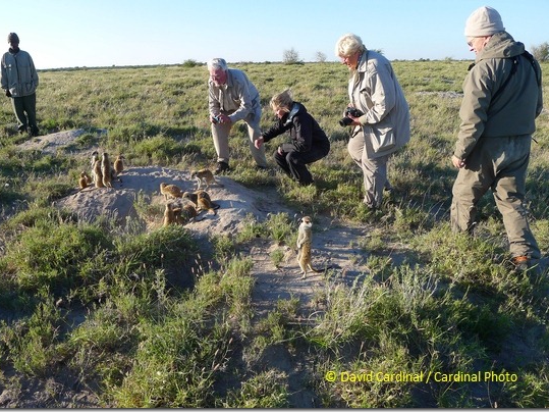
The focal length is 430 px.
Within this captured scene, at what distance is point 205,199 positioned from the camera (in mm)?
5709

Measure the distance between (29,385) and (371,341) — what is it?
282 centimetres

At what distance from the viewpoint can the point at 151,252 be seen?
15.4 feet

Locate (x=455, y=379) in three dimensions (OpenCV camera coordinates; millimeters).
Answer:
(1420, 1362, 3381)

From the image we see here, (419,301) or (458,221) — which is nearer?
(419,301)

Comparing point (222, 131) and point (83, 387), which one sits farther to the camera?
point (222, 131)

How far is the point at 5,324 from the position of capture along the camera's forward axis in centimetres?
384

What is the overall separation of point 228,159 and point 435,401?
559 centimetres

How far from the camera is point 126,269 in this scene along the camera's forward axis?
14.6 ft

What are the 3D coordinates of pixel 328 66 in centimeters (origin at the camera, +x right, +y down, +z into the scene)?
(405, -1046, 3221)

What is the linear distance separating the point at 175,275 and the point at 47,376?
1599 mm

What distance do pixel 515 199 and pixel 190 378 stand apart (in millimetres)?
3794

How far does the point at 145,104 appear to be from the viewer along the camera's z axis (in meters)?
14.3

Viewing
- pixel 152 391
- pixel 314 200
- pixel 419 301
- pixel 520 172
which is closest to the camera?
pixel 152 391

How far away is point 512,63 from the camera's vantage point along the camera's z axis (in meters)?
4.24

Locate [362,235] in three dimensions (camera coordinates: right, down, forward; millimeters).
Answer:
(1123, 373, 5507)

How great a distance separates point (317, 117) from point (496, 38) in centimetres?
832

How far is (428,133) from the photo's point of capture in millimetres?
10978

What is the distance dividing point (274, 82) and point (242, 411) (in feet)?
62.4

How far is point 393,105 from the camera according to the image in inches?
212

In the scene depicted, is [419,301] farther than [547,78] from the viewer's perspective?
No

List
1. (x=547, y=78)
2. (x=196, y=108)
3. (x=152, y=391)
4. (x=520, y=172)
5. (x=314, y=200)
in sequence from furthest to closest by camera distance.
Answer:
(x=547, y=78) > (x=196, y=108) > (x=314, y=200) > (x=520, y=172) > (x=152, y=391)

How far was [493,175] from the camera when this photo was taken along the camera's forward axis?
4.75m
